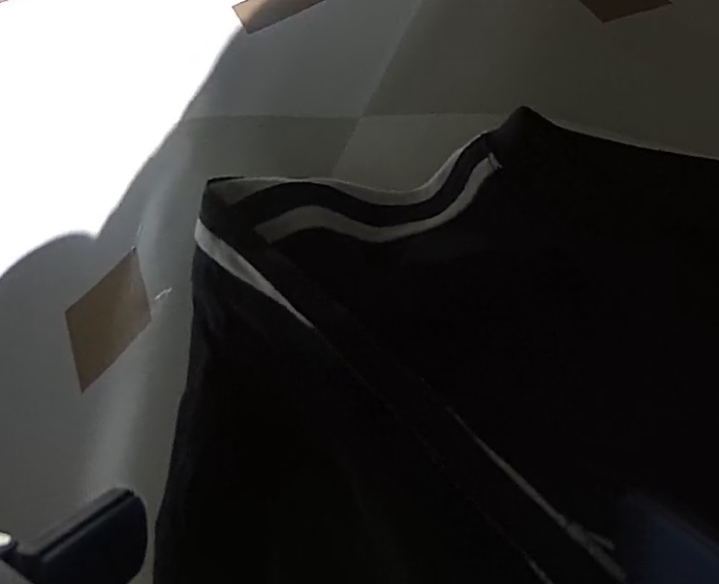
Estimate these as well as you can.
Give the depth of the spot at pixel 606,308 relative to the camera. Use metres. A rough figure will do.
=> Looks like 0.18 metres.
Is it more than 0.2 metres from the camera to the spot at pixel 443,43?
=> Yes.
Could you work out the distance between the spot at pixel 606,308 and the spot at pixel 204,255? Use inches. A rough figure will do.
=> ~4 inches
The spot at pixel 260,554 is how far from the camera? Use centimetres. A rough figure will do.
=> I'd estimate 18 centimetres.
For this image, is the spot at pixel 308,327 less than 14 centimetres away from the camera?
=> No.
